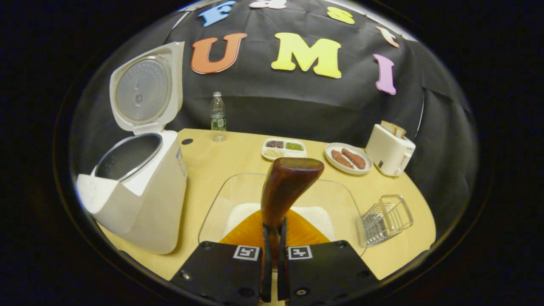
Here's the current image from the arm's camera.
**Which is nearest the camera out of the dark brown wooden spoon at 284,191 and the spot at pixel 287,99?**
dark brown wooden spoon at 284,191

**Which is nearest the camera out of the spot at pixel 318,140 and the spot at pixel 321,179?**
spot at pixel 321,179

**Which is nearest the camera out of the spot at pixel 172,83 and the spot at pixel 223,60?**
spot at pixel 172,83

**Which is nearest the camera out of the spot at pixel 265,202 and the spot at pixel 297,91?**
spot at pixel 265,202

